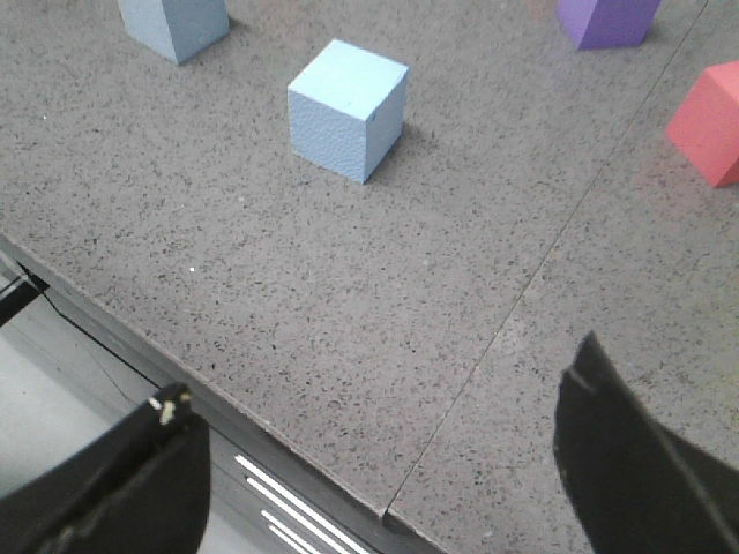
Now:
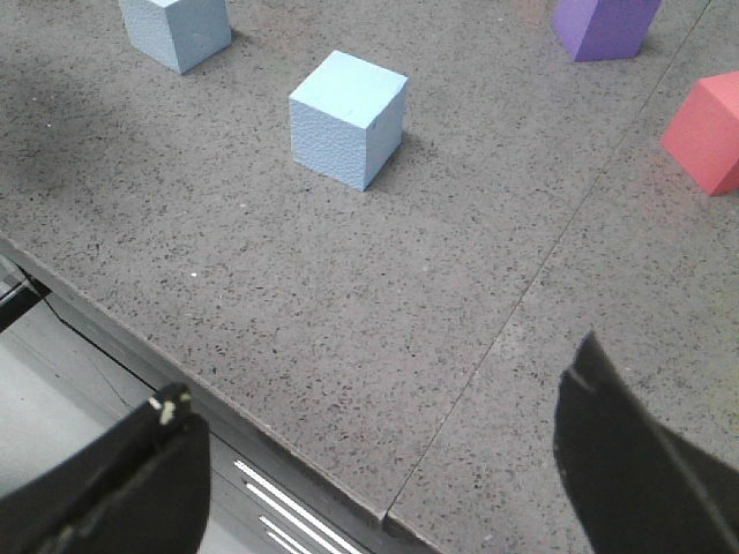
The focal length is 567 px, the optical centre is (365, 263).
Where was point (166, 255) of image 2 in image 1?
[164, 250]
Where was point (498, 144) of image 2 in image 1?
[500, 136]
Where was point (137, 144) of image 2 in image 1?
[134, 137]
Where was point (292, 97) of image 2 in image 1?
[291, 88]
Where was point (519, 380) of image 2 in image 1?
[519, 375]
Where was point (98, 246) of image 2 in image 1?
[95, 241]
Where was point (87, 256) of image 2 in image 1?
[84, 251]
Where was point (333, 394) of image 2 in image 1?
[332, 390]
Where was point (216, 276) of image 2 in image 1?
[214, 271]
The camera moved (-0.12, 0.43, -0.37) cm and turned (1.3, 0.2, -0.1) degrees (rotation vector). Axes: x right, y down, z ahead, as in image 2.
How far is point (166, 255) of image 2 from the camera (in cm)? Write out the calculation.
In image 1: (164, 250)
Lens distortion: small
With the camera's turn undone = (164, 250) rotated by (-1.3, -0.2, 0.1) degrees = (162, 263)
Parallax in y = 263 - 255 = 8 px, too small to triangulate
Depth ≈ 36.8 cm
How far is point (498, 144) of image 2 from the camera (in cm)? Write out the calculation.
In image 1: (500, 136)
Lens distortion: small
With the camera's turn undone = (500, 136) rotated by (-1.3, -0.2, 0.1) degrees = (497, 150)
Parallax in y = 150 - 144 = 6 px, too small to triangulate
Depth ≈ 44.6 cm
